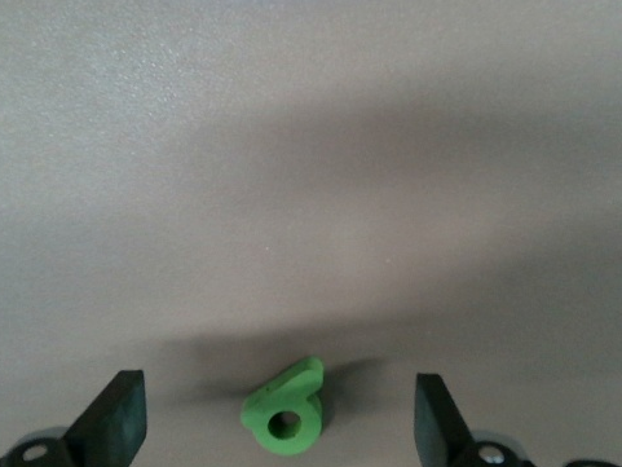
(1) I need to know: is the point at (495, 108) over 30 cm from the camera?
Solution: No
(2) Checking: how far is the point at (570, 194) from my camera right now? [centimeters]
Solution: 15.5 cm
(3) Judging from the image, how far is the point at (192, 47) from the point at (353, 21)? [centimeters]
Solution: 5.0 cm
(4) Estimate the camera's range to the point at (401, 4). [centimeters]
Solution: 14.4 cm
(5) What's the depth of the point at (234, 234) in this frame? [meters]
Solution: 0.164 m
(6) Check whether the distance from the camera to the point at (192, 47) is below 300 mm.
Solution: Yes
